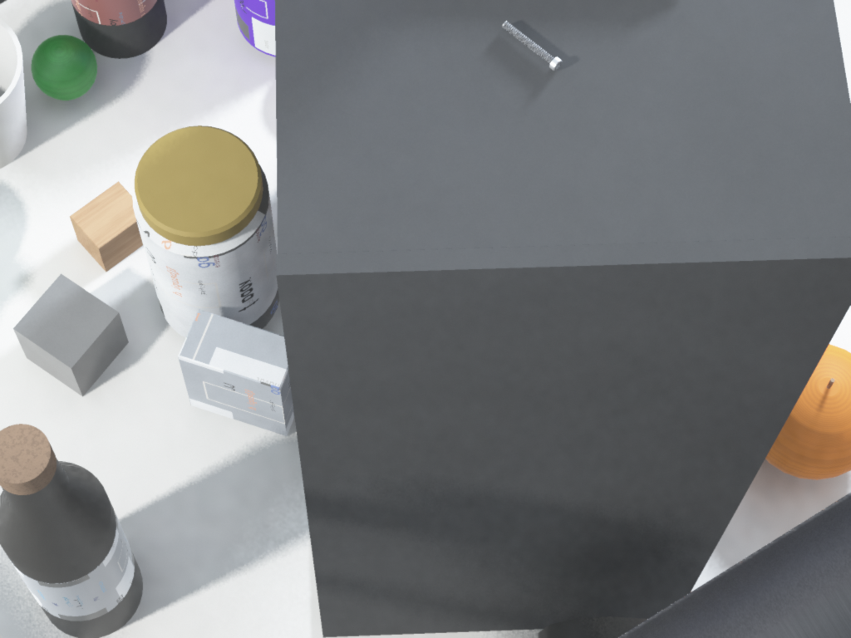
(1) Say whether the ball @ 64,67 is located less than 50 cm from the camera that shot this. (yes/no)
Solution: no
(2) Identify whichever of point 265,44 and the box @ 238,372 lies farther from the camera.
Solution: point 265,44
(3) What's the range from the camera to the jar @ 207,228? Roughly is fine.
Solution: 99 cm
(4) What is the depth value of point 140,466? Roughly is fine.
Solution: 109 cm
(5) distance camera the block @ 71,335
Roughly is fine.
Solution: 108 cm
